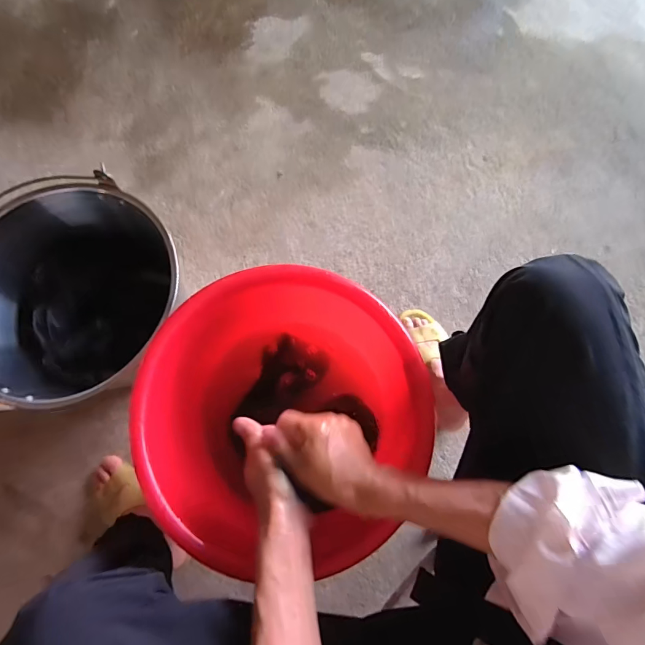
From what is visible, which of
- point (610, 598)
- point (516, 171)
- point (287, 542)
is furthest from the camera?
point (516, 171)

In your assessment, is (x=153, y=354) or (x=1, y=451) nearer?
(x=153, y=354)

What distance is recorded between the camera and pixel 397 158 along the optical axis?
933 millimetres

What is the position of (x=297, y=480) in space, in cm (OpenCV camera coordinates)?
(-2.6, 16.0, 39.3)

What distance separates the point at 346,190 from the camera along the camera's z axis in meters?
0.919

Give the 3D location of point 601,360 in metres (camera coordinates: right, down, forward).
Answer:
(0.231, 0.032, 0.320)

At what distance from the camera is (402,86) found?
0.974m

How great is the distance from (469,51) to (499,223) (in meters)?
0.486

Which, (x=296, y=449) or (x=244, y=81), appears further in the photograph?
(x=244, y=81)

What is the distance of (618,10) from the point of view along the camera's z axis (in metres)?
0.992

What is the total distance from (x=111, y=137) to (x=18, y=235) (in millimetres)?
436

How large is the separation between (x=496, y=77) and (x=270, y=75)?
0.576m

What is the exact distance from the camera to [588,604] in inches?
10.88

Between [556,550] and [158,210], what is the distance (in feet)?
3.040

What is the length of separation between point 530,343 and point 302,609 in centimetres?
31.4

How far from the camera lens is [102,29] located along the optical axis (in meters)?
0.998

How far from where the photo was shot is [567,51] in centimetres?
97.6

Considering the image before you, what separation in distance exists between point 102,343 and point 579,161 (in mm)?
1114

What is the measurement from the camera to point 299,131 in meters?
0.951

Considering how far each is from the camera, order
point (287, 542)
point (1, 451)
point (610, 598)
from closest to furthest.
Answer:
point (610, 598)
point (287, 542)
point (1, 451)

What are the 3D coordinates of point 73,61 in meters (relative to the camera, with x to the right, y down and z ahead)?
(-0.640, -0.670, 0.994)

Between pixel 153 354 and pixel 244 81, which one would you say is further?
pixel 244 81

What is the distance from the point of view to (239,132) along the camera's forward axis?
3.131 ft
